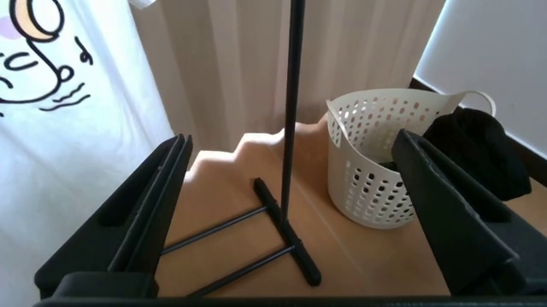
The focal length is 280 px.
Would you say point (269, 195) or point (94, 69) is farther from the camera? Comparing how far point (269, 195) and point (94, 69) are from the camera, the farther is point (269, 195).
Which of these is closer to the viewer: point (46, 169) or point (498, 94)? When point (46, 169) and point (498, 94) are compared by distance to the camera, the closer is point (46, 169).
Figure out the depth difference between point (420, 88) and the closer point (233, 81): Measured from the camera, point (420, 88) sits behind point (233, 81) by 48.0 centimeters.
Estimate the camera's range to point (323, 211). As far as I can tell, point (323, 211) is 98.1 centimeters from the camera.
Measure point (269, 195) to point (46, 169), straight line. Measured in 3D, the distance from point (269, 195) to point (46, 169) is 68.5 centimeters.
